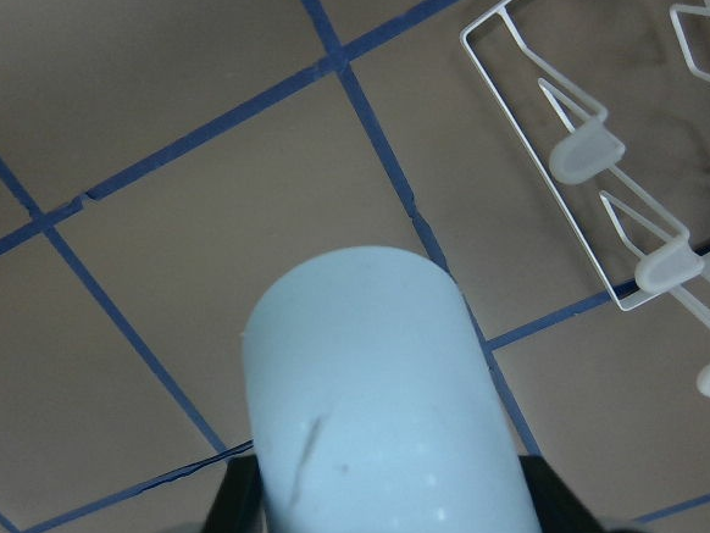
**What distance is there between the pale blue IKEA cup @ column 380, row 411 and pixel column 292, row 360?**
1.0 in

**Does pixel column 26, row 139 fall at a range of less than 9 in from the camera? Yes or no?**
No

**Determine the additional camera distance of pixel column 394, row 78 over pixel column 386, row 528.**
10.0 in

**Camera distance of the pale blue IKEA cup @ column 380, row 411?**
4.6 in

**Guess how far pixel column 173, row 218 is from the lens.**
15.7 in

